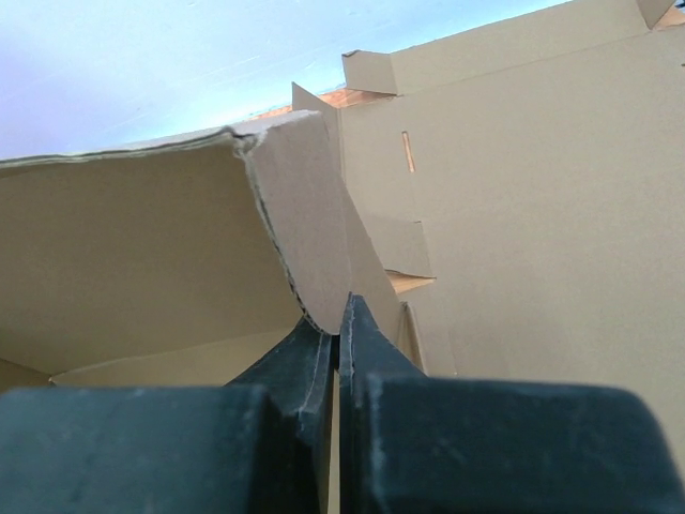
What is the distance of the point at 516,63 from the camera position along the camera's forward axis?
1.588 ft

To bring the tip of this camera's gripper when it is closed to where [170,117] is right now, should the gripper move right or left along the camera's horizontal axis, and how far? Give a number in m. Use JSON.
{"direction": "left", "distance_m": 0.209}

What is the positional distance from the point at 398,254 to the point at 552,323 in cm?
12.6

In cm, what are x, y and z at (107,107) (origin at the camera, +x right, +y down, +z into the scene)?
(-28.7, -18.2, 55.2)

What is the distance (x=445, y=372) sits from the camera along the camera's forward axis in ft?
1.01

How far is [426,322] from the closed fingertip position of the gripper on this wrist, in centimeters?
19.9

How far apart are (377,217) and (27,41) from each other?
426 mm

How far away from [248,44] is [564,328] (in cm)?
44.1

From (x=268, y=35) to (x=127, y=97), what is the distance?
0.613ft

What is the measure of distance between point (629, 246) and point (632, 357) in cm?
8.6

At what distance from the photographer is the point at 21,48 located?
19.21 inches

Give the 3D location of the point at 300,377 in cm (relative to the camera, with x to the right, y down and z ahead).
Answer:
(-0.8, 2.2, 8.3)

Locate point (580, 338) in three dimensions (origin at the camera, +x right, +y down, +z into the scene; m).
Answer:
(0.154, 0.053, 0.298)

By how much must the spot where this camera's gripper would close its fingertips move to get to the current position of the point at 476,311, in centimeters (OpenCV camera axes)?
(10.4, 2.1, 17.9)

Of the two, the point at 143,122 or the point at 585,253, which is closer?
the point at 585,253

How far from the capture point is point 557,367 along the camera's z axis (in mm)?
291

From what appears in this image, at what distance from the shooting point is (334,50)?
0.54 m

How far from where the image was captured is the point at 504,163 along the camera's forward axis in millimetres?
405

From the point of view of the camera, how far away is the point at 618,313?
302 mm

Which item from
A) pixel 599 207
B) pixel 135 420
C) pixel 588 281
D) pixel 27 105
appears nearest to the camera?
pixel 135 420

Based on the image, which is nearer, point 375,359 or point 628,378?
point 375,359

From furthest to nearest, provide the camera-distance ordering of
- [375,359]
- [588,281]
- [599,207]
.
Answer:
[599,207] → [588,281] → [375,359]

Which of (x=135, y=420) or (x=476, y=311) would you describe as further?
(x=476, y=311)

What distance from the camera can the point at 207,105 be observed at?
56.8 cm

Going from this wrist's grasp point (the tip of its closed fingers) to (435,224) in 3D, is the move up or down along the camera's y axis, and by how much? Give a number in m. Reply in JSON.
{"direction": "up", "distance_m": 0.044}

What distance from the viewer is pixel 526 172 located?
392 millimetres

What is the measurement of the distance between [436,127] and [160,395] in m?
0.46
